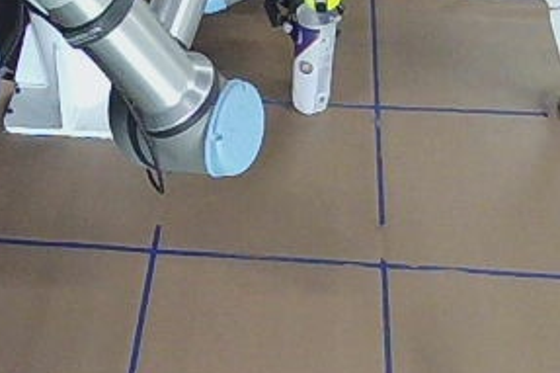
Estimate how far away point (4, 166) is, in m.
1.362
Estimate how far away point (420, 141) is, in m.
1.406
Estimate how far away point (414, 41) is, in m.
1.583
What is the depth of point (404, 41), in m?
1.583
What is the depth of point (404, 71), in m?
1.527
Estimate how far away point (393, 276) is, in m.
1.225
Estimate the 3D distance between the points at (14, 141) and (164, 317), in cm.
51.2
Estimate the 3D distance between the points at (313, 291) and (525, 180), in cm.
48.1
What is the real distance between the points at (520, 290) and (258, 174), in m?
0.509
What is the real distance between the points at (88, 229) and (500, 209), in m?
0.741
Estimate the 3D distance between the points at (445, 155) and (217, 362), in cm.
62.4
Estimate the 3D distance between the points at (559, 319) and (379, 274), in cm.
29.7
